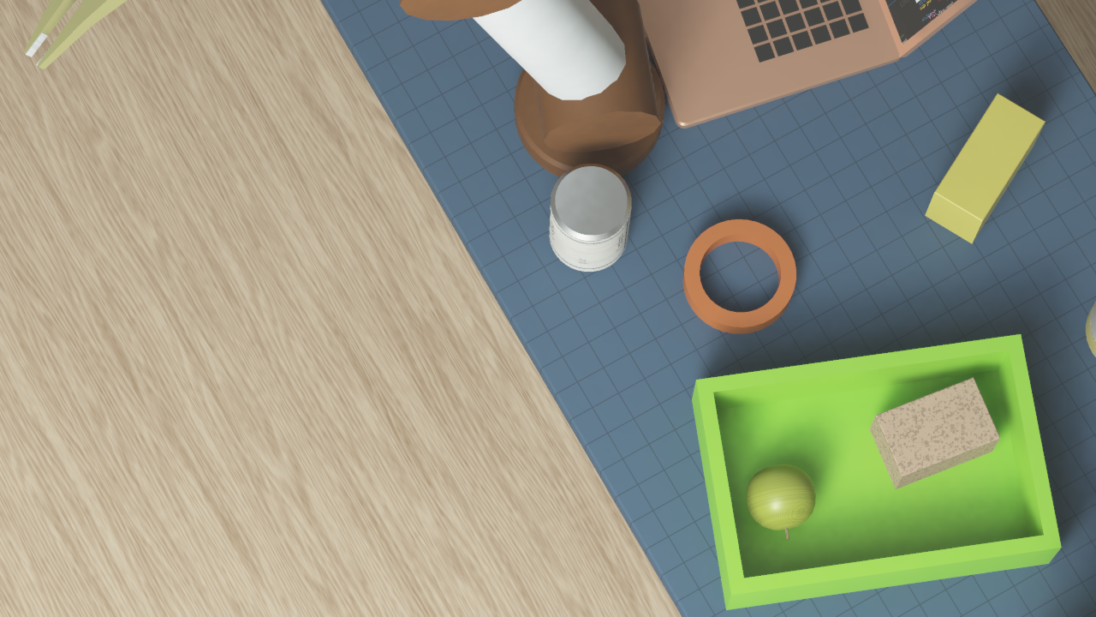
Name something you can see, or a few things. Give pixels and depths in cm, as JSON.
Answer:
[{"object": "can", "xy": [590, 217], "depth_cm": 307.6}]

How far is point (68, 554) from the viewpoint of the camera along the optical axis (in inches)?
150.04

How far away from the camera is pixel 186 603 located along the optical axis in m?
3.798

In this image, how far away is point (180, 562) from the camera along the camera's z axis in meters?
3.810

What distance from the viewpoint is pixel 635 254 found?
3.182 meters

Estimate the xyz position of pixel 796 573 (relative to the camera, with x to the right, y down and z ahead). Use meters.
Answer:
(0.222, 0.237, 3.027)

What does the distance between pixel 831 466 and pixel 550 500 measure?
2.482ft

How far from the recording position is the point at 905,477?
3.080 metres

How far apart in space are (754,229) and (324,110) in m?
0.924

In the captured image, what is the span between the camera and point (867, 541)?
10.199 ft

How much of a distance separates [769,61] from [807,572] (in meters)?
0.510

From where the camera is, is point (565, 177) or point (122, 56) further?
point (122, 56)

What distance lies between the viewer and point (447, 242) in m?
3.913

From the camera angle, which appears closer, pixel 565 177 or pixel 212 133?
pixel 565 177

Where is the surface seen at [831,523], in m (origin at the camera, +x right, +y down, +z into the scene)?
(0.261, 0.197, 3.113)

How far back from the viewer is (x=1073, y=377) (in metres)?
3.155

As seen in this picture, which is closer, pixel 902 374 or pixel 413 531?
pixel 902 374

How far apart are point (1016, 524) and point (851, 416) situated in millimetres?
181
